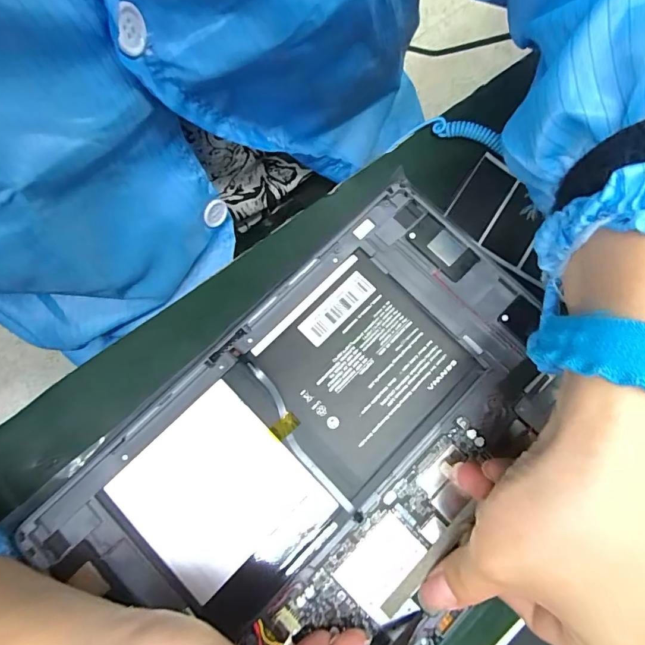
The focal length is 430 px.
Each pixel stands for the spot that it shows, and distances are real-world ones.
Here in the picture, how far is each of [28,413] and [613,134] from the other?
29.8cm

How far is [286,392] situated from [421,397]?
6.6 centimetres

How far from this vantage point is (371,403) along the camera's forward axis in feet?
0.69

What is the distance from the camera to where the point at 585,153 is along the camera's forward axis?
0.533 ft

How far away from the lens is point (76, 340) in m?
0.33

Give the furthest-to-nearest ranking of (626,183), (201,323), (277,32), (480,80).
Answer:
1. (480,80)
2. (201,323)
3. (277,32)
4. (626,183)

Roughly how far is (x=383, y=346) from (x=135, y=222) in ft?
0.56

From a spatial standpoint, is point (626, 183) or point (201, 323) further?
point (201, 323)

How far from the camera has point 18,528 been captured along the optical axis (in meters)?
0.19

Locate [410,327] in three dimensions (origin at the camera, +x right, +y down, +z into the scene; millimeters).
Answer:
(45, 3, 221)

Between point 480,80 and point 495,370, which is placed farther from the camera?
point 480,80

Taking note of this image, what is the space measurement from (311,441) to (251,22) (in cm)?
20.1

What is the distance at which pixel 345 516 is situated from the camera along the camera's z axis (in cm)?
20.0

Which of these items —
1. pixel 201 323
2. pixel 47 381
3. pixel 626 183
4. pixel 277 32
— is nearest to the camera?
pixel 626 183

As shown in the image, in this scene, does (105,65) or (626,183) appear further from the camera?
(105,65)

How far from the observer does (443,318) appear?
225 mm

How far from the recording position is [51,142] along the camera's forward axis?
0.20 m

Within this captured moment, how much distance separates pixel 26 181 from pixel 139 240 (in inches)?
3.06

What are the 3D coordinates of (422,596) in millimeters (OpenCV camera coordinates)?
(45, 122, 188)

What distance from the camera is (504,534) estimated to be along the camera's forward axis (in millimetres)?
140

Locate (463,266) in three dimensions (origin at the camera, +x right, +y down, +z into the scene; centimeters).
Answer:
(7.6, -2.9, 23.0)

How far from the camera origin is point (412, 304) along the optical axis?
0.23 meters

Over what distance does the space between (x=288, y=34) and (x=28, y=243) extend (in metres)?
0.17
